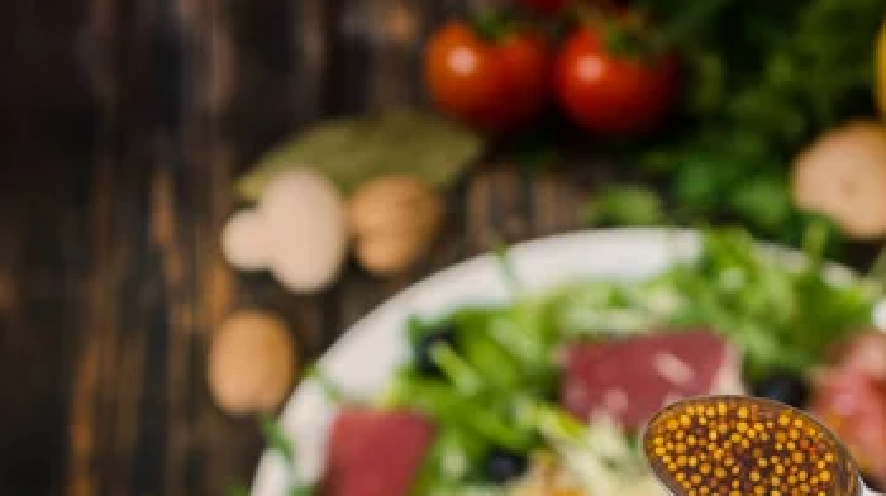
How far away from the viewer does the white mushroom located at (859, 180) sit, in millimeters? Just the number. 764
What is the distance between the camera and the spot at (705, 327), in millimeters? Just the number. 745
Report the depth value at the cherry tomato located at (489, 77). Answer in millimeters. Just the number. 755
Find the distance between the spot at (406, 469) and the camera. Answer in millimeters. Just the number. 740
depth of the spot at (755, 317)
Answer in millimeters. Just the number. 745
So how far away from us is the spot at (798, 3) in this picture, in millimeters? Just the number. 778
